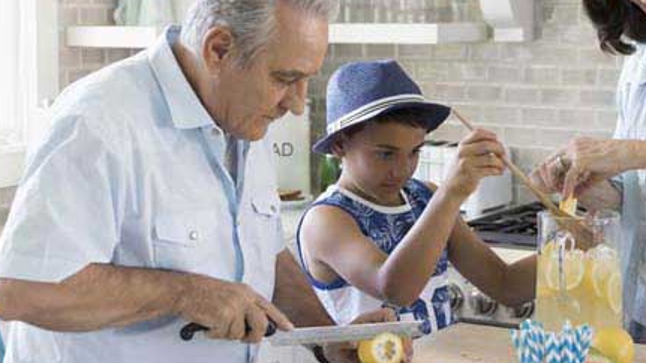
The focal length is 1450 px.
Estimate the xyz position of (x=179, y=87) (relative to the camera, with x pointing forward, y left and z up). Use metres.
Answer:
(2.37, 0.23, 0.15)

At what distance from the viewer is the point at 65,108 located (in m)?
2.28

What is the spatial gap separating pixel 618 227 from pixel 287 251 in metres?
0.63

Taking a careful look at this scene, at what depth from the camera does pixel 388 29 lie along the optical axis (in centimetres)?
462

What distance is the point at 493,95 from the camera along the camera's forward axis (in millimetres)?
4928

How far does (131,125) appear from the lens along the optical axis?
2305 millimetres

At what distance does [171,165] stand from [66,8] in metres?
2.49

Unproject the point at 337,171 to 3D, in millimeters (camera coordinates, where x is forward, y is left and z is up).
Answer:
(5103, -53, 34)

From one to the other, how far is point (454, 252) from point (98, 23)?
214cm

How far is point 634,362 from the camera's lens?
8.23 feet

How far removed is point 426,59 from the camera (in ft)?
16.6

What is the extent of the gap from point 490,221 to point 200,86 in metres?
2.20

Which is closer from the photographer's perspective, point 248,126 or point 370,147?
point 248,126

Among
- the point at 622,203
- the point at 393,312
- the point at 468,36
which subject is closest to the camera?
the point at 393,312

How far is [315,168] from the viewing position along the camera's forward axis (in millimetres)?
5254

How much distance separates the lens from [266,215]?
8.44 feet

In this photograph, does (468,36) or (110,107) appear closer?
(110,107)

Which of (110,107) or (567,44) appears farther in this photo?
(567,44)

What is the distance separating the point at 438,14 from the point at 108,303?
265 centimetres

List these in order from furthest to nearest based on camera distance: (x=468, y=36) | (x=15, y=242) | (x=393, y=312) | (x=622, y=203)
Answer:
(x=468, y=36) → (x=622, y=203) → (x=393, y=312) → (x=15, y=242)

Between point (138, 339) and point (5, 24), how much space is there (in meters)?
2.50

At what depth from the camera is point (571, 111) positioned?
15.7ft

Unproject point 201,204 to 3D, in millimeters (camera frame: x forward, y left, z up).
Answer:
(2397, 199, -38)
